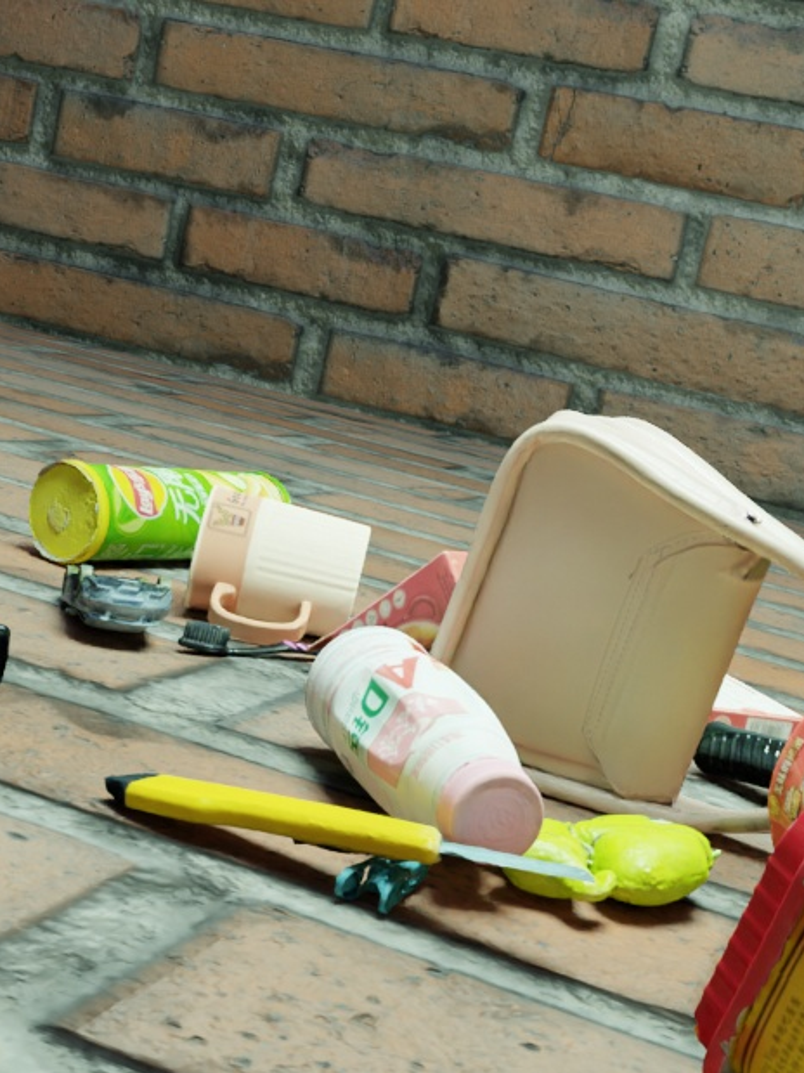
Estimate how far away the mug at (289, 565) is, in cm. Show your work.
Edge pixels: (192, 554), (357, 595)
Physical size across the line of sight: about 11.0 cm
Size in pixels = sqrt((357 - 192)^2 + (595 - 554)^2) = 170 px
Focal length: about 1590 px
Distance = focal length * physical size / size in pixels = 1590 * 11.0 / 170 = 102.9 cm
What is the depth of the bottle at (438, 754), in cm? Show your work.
Edge pixels: (325, 646), (528, 849)
Physical size across the line of sight: about 12.9 cm
Size in pixels = sqrt((528 - 325)^2 + (849 - 646)^2) = 287 px
Distance = focal length * physical size / size in pixels = 1590 * 12.9 / 287 = 71.5 cm
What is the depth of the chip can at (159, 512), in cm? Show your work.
Edge pixels: (29, 500), (290, 500)
Physical size across the line of sight: about 19.3 cm
Size in pixels = 290 - 29 = 261 px
Distance = focal length * physical size / size in pixels = 1590 * 19.3 / 261 = 117.6 cm
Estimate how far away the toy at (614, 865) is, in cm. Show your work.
Edge pixels: (527, 853), (713, 867)
Physical size across the line of sight: about 8.0 cm
Size in pixels = sqrt((713 - 527)^2 + (867 - 853)^2) = 187 px
Distance = focal length * physical size / size in pixels = 1590 * 8.0 / 187 = 68.0 cm
